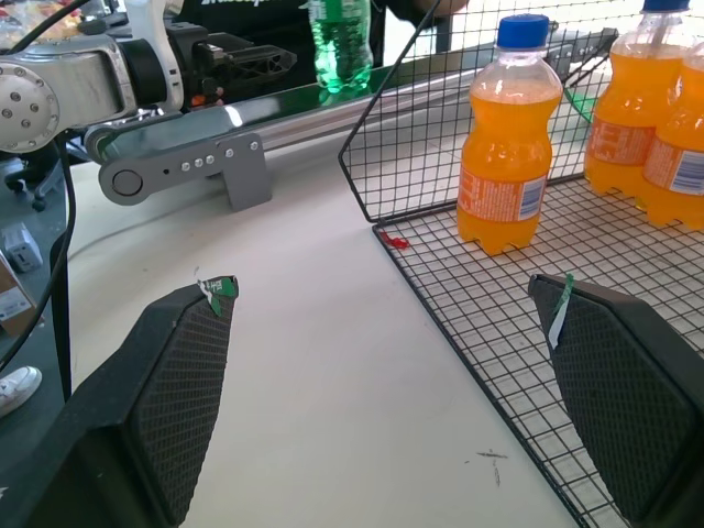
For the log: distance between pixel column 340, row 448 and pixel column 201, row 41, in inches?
About 12.9 inches.
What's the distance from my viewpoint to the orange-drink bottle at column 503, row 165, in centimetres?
About 28.7 centimetres.
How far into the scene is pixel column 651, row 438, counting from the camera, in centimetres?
About 6.3 centimetres.
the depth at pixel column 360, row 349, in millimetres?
About 268 millimetres.
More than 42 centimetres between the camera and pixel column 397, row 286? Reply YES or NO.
NO.
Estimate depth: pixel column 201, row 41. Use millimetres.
About 354 millimetres.
